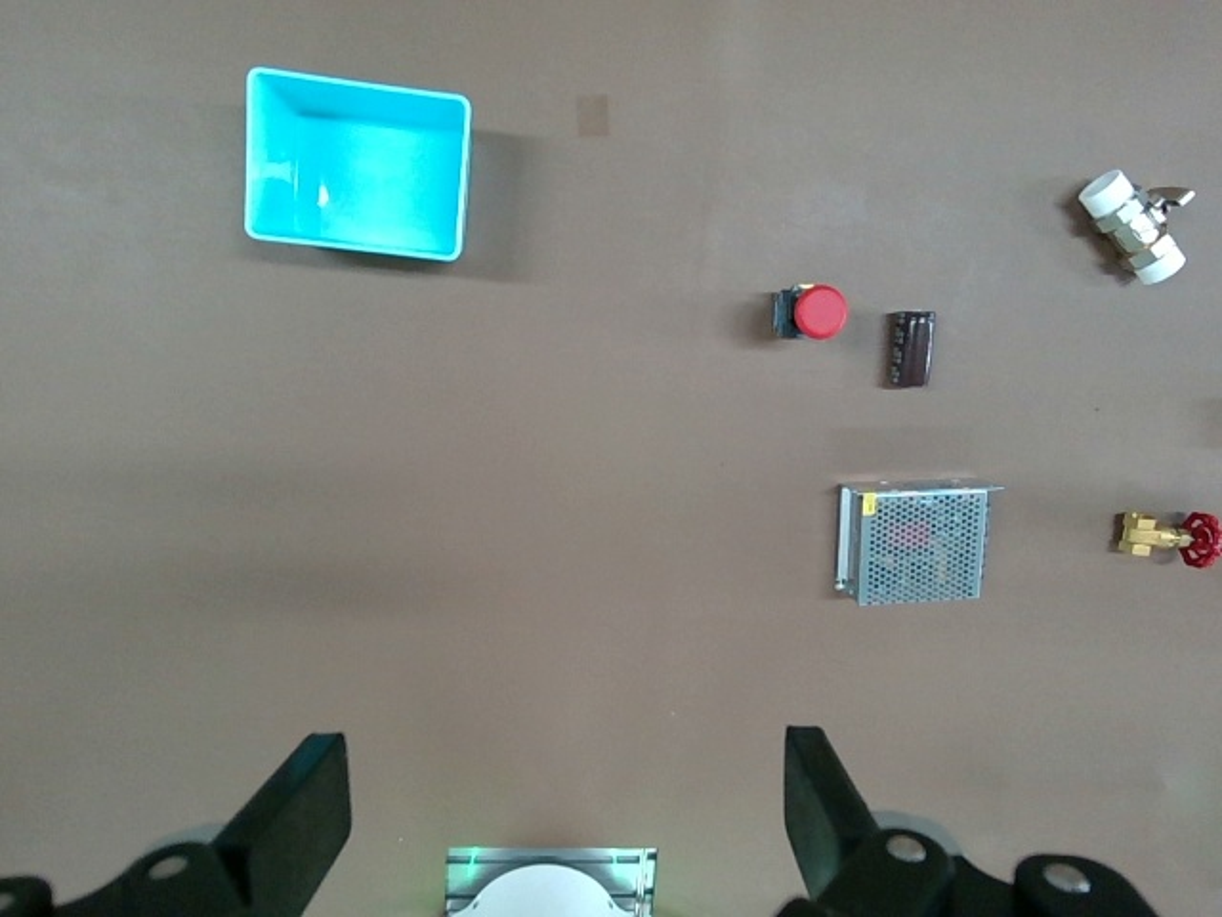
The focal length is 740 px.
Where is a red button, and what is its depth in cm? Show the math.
Position in the image: (821, 310)
Edge pixels: (821, 285), (821, 339)
Apparent span = 339 - 285 = 54 px
True span ≈ 3.8 cm
Depth = focal length * true span / apparent span = 740 * 3.8 / 54 = 52.1 cm
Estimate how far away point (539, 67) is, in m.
0.552
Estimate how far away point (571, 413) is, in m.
0.604
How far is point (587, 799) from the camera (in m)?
0.674
